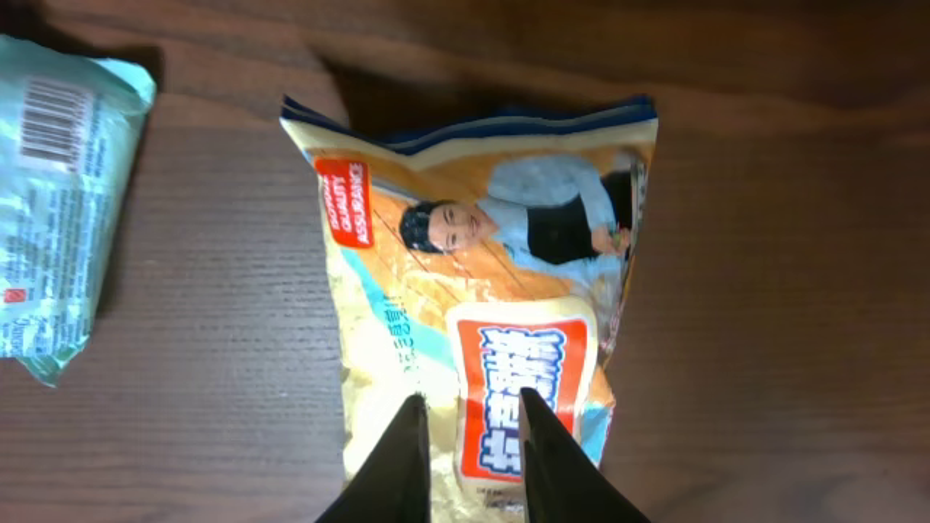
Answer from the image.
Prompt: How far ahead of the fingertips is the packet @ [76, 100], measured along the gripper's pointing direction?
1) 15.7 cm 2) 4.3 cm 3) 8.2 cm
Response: 3) 8.2 cm

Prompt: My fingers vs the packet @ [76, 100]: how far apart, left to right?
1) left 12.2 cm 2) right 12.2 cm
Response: 1) left 12.2 cm

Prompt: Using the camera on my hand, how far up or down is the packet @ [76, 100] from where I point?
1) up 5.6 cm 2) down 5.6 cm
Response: 1) up 5.6 cm

